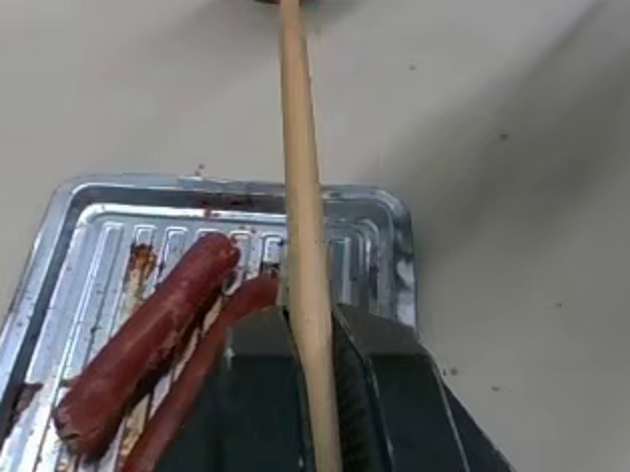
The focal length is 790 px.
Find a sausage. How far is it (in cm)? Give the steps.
Location: (101, 394)
Edge pixels: (123, 324), (168, 356)
Span in pixels = sqrt((168 - 123)^2 + (356 - 324)^2) = 55 px
True span ≈ 1.8 cm
Depth = focal length * true span / span in pixels = 790 * 1.8 / 55 = 25.9 cm
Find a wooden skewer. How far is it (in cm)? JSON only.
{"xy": [305, 229], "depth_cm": 9.6}
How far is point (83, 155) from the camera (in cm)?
33.3
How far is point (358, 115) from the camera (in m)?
0.347
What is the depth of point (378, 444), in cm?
6.7
